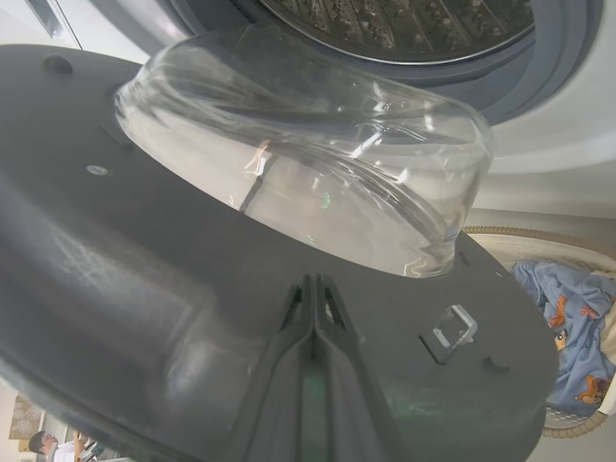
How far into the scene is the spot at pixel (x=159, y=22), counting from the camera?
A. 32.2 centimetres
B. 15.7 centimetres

A.

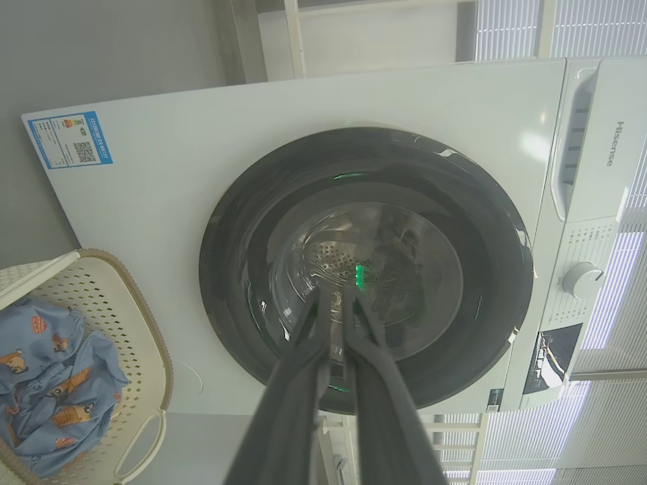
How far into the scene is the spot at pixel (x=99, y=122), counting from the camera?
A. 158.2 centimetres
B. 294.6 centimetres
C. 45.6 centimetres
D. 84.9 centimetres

C.

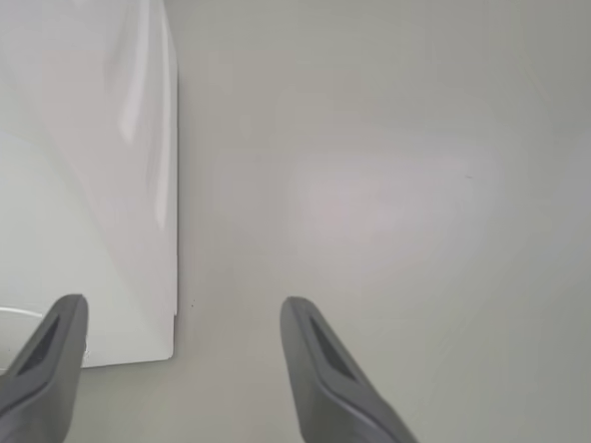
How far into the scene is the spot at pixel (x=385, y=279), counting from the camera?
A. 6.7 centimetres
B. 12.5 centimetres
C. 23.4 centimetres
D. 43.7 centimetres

D.

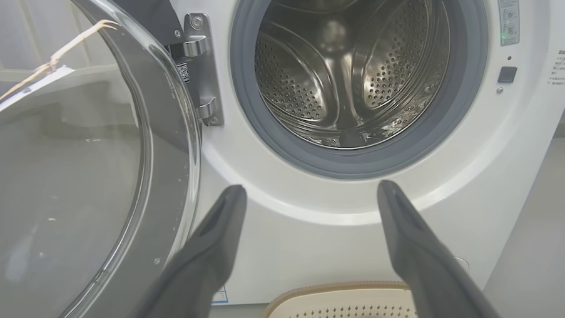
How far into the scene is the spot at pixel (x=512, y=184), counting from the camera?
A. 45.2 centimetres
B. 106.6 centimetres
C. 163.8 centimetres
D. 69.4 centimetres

A.

